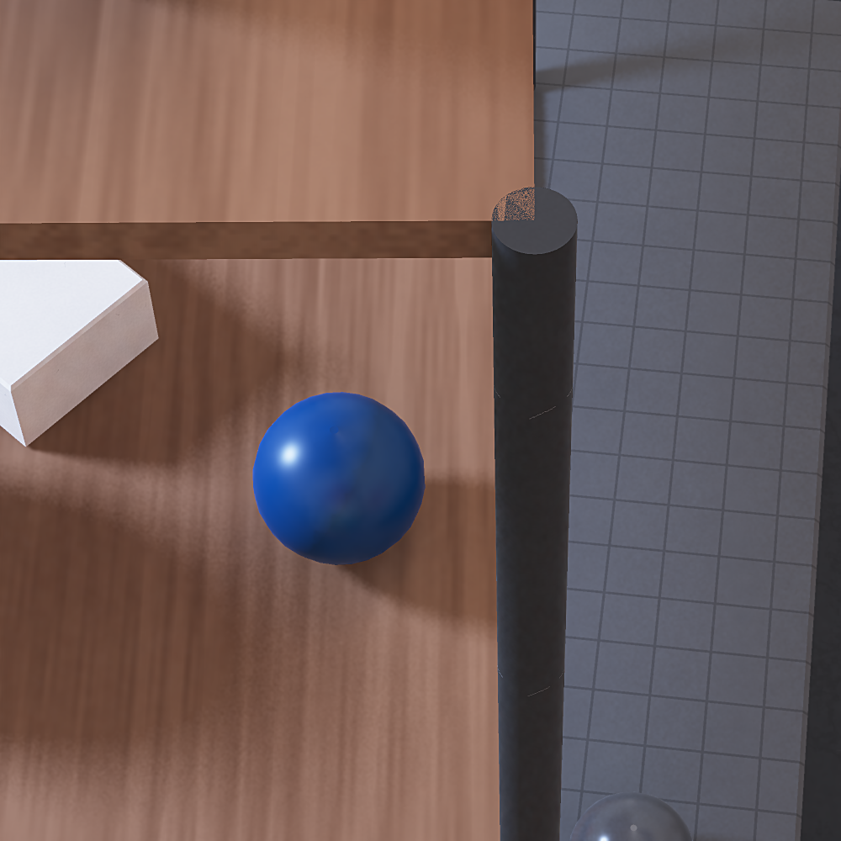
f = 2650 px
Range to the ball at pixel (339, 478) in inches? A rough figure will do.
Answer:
~25 inches.
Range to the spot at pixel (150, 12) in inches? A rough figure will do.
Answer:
~16 inches.
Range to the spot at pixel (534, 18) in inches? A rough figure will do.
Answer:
~43 inches.
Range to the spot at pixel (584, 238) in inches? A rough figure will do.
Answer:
~42 inches.
